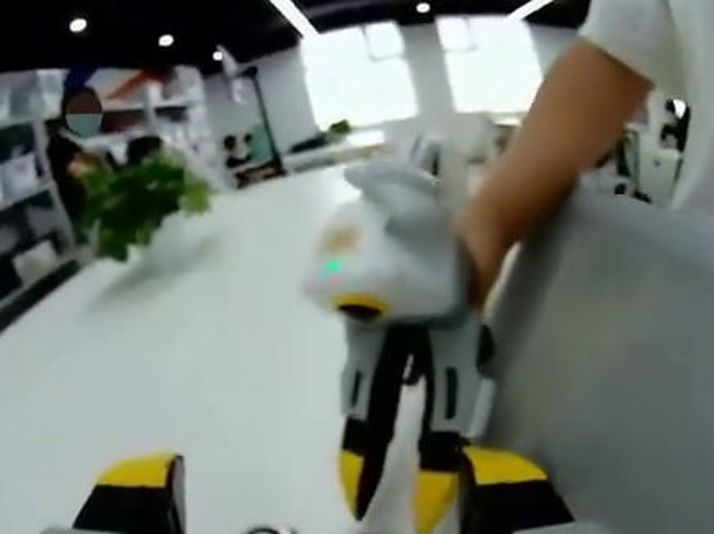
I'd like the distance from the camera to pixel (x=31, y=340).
0.530 meters
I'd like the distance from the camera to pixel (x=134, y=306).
0.589 meters
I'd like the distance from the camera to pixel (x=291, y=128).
4.948 meters
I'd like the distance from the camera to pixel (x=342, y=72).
4.625 meters
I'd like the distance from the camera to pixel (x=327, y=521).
0.188 meters
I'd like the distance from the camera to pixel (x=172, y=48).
3.622 meters
